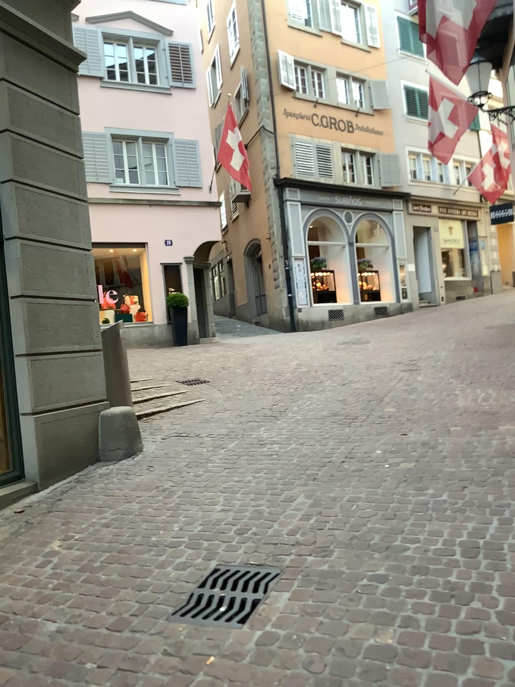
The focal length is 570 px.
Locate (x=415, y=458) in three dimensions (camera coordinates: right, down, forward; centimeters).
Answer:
(117, 90, 416)

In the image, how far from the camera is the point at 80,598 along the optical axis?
273 cm

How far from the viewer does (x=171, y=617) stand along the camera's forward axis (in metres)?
2.47

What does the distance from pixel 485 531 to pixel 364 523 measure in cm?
63

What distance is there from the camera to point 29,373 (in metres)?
4.60

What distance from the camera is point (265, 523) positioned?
3375 mm

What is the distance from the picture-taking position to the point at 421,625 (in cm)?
216

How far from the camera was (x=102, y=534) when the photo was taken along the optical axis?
11.5ft

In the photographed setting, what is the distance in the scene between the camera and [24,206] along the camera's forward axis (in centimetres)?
471

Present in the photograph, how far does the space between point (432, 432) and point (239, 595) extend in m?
2.76

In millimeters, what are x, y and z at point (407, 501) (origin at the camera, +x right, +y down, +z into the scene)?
(899, 985, 3371)

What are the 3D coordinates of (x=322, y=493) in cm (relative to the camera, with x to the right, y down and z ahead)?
(43, 103, 372)

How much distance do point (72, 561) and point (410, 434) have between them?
114 inches

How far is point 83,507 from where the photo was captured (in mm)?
4016

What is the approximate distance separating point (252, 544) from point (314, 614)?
82cm

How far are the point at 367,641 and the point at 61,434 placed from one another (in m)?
3.51

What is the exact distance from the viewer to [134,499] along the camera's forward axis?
13.3 ft
